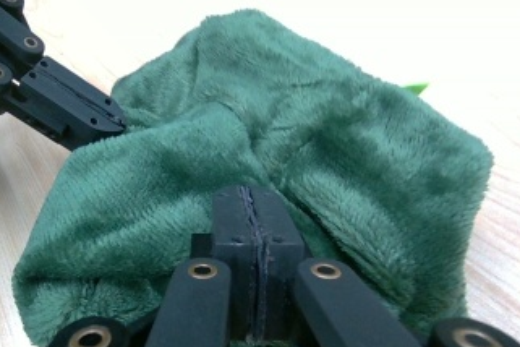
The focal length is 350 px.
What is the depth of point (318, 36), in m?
0.23
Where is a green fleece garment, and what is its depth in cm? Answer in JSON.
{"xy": [253, 111], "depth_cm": 13.5}
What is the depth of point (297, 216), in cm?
10.3
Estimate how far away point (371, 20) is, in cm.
22.2
